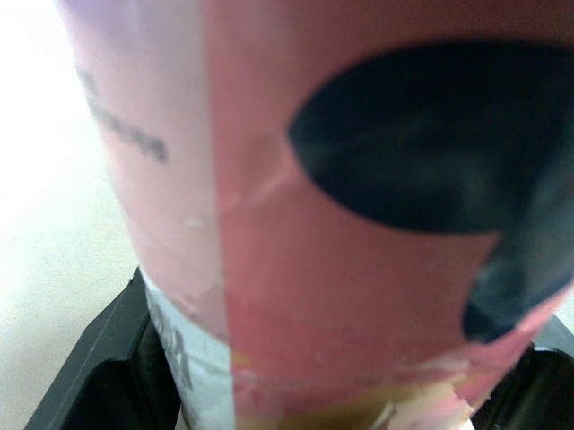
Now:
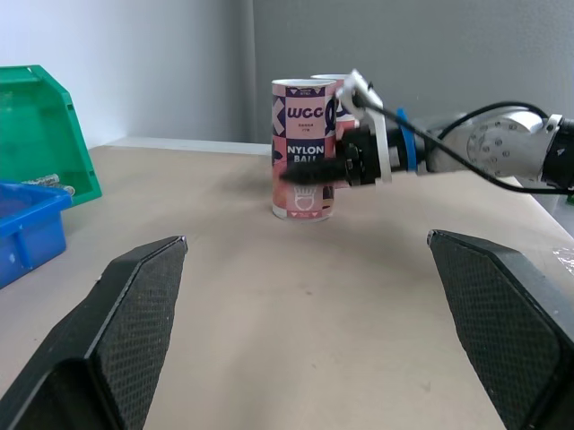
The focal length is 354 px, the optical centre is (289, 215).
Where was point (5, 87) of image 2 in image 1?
out of view
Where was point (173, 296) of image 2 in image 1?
on the gripper
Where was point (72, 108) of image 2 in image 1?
out of view
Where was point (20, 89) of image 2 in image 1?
out of view
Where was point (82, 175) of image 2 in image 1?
out of view
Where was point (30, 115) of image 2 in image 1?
out of view
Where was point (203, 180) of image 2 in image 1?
out of view
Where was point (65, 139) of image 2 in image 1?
out of view
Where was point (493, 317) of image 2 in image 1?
on the gripper
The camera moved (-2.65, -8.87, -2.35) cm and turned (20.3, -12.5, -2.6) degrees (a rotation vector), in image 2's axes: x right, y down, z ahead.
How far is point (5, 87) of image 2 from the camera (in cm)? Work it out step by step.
In image 1: out of view, so can't triangulate
Estimated depth ≈ 42.7 cm
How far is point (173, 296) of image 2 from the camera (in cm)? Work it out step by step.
In image 1: it moves with the camera, so can't triangulate
Estimated depth ≈ 9.2 cm
